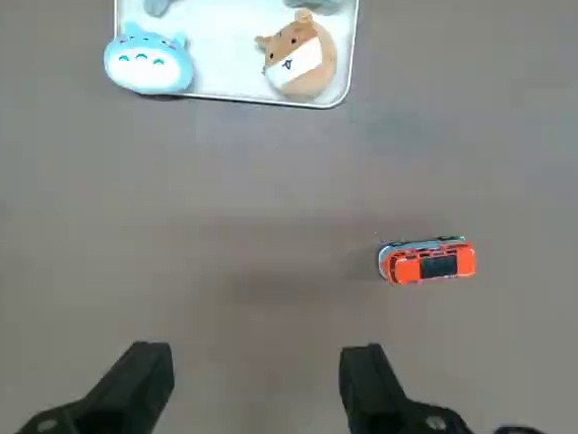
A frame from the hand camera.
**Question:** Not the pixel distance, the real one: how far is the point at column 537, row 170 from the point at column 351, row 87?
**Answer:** 11.4 inches.

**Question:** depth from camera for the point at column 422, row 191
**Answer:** 21.9 inches.

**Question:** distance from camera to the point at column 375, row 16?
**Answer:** 20.3 inches.

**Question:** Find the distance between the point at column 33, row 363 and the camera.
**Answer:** 22.7 inches.

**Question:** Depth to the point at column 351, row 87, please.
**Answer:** 20.8 inches.

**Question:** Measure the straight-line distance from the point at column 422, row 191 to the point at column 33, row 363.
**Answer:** 24.7 inches.

